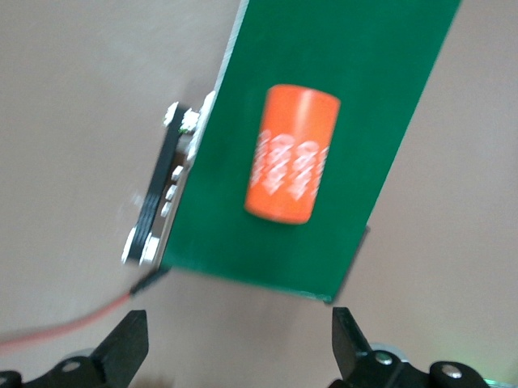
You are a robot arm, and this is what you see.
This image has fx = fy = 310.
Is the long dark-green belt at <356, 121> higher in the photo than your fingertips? Yes
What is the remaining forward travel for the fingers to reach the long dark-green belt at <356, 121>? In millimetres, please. ~78 mm
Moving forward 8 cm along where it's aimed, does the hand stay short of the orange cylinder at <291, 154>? No
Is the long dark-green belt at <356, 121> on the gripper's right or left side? Right
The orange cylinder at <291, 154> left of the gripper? No
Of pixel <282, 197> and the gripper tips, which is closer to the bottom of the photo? The gripper tips
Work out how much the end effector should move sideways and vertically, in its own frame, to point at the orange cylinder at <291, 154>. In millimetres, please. Right 30 mm, then up 86 mm
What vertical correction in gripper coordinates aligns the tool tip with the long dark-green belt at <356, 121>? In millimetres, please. Up 112 mm
